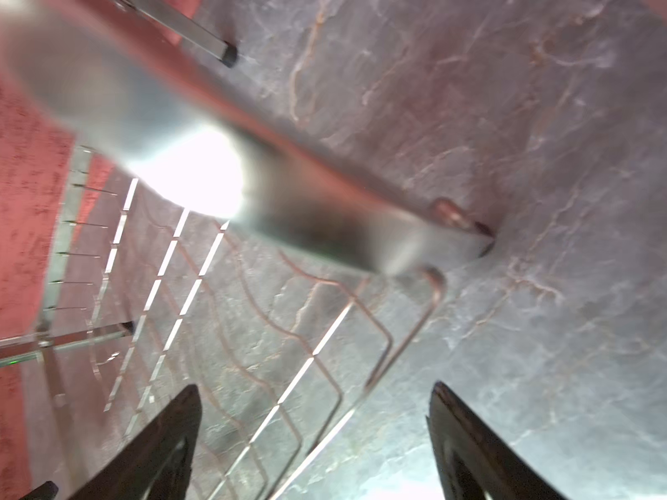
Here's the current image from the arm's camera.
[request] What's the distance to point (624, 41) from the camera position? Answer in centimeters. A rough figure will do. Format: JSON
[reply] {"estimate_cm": 12}
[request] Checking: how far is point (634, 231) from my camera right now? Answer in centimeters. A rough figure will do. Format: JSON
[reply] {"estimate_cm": 12}
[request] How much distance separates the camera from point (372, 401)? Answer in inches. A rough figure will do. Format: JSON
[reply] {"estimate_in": 7}
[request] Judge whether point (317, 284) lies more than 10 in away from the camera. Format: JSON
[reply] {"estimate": false}
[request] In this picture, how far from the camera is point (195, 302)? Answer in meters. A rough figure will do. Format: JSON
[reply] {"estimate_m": 0.26}
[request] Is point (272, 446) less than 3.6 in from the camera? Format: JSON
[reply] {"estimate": false}
